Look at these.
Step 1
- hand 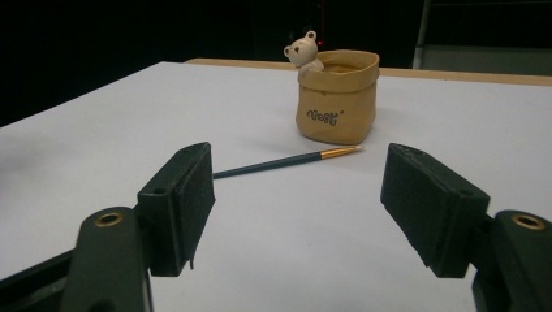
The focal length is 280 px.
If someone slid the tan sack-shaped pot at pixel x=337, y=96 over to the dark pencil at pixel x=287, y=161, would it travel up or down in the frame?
down
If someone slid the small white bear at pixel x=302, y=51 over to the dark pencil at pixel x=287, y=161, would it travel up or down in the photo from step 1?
down
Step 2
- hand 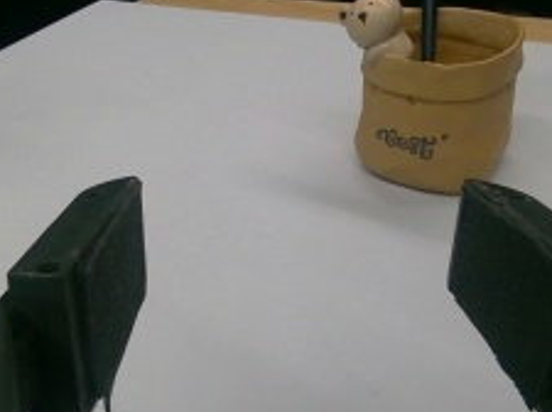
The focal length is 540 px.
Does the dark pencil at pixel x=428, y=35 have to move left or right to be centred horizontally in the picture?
left
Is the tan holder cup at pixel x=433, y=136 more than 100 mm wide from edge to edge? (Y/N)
N
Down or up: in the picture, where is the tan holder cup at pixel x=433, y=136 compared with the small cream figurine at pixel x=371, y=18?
down
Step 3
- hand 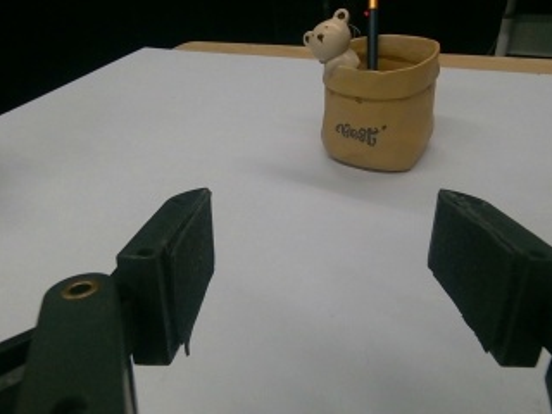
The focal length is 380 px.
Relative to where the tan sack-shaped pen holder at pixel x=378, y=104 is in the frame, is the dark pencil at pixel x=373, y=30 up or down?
up
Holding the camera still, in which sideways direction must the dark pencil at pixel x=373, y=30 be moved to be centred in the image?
left
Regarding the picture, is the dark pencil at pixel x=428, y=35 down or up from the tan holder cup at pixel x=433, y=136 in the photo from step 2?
up
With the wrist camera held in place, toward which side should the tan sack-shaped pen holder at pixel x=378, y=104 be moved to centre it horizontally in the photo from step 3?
left
